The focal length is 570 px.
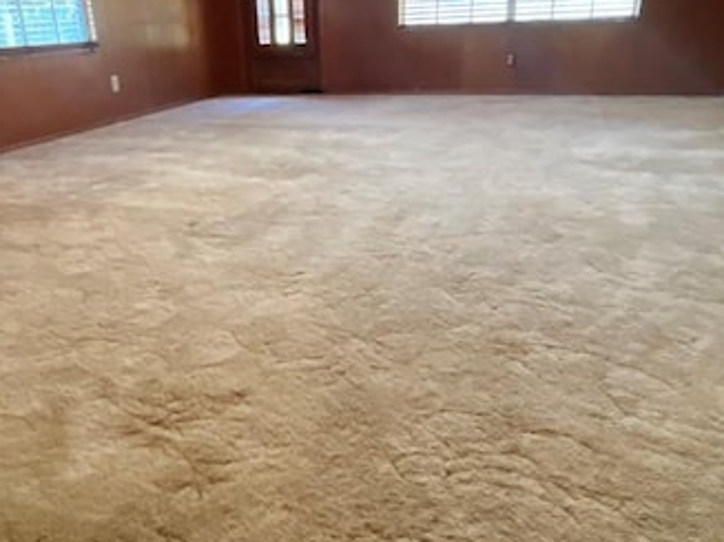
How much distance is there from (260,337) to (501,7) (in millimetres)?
4947

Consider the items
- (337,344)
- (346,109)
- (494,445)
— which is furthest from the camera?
(346,109)

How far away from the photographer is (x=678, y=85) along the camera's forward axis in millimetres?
5253

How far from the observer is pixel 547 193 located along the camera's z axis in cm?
265

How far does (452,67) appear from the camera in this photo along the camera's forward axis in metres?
5.67

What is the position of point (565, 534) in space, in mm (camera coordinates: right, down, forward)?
(305, 403, 965)

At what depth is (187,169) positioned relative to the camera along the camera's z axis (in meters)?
3.14

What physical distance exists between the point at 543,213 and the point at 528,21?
3682 millimetres

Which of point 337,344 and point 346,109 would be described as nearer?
point 337,344

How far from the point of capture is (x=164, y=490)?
3.26 ft

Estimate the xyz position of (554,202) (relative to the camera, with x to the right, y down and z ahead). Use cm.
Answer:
(79, -30, 253)

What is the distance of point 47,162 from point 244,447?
3.04 meters

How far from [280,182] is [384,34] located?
3.51 m

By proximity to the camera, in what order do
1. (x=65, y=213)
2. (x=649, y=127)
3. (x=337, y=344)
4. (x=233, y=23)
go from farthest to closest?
1. (x=233, y=23)
2. (x=649, y=127)
3. (x=65, y=213)
4. (x=337, y=344)

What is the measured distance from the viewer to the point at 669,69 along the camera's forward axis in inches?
206

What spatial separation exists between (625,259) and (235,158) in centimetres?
223

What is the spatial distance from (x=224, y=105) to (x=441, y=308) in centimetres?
457

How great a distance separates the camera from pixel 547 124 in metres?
4.13

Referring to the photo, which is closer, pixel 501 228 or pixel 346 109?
pixel 501 228

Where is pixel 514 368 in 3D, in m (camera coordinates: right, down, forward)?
(0.34, 0.22, 1.38)

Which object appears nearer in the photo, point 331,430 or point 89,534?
point 89,534

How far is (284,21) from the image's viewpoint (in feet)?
19.4

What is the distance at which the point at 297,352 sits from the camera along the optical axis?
1.41 metres
